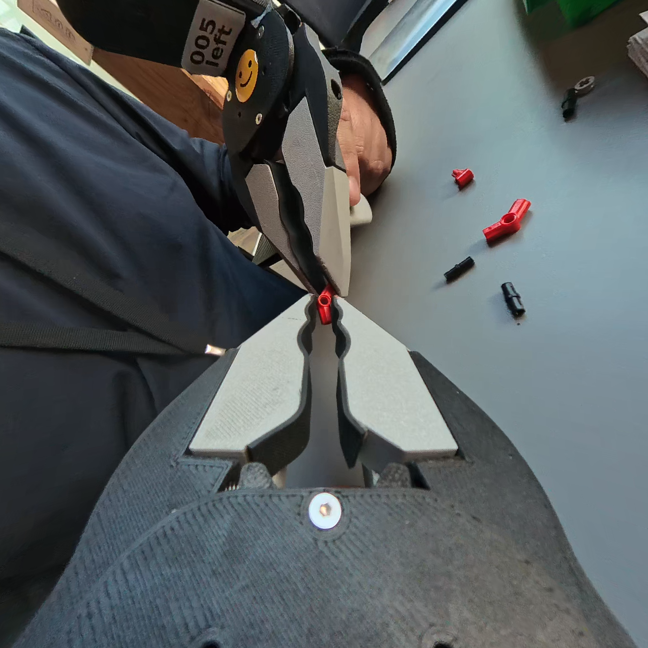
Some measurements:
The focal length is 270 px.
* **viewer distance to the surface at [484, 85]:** 20.1 cm
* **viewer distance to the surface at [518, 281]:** 12.8 cm
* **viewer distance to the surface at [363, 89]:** 18.4 cm
